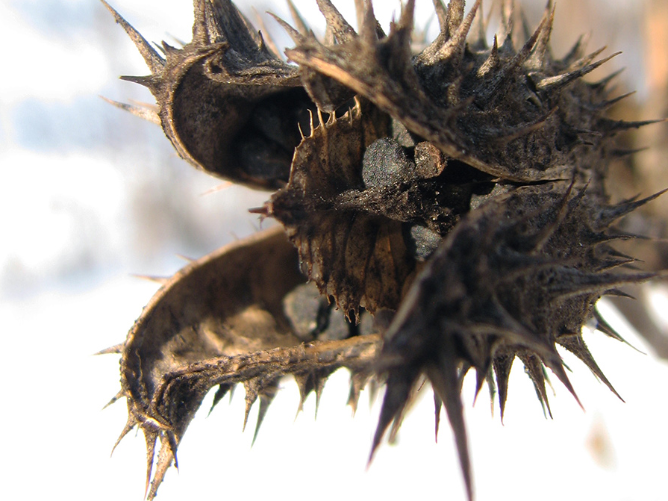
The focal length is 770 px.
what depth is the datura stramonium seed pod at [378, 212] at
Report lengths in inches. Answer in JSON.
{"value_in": 2.3}
